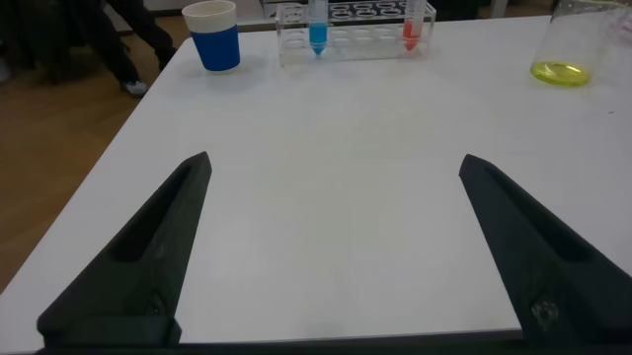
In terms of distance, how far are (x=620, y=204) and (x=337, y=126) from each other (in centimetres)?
27.8

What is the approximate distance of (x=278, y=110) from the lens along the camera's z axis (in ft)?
1.37

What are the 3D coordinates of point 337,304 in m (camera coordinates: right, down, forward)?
(0.019, 0.092, 0.228)

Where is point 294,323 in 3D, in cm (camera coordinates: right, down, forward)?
(-1.1, 10.2, 21.9)

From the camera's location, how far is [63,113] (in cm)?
183.7

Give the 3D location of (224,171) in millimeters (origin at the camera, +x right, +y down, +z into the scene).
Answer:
(-90, -5, 337)

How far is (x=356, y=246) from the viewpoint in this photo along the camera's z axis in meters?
0.26

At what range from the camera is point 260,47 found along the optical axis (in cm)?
57.2

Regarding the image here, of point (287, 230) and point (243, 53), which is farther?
point (243, 53)

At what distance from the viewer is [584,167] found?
317 millimetres

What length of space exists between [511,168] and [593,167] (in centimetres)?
8.1

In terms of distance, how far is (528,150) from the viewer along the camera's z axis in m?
0.34

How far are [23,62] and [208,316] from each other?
106.61 inches

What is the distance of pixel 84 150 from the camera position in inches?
61.77

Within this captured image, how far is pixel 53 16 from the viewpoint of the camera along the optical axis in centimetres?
187.3

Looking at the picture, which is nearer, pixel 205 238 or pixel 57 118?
pixel 205 238

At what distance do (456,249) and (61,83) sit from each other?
2.69 meters

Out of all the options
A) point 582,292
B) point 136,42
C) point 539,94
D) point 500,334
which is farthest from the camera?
point 136,42

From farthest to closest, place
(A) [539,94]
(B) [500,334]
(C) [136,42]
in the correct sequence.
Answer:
(C) [136,42], (A) [539,94], (B) [500,334]

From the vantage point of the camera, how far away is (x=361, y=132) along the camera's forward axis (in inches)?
14.76

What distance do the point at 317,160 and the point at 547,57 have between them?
0.35m

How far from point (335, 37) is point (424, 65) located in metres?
0.15

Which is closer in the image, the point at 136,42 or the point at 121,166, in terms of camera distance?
the point at 121,166
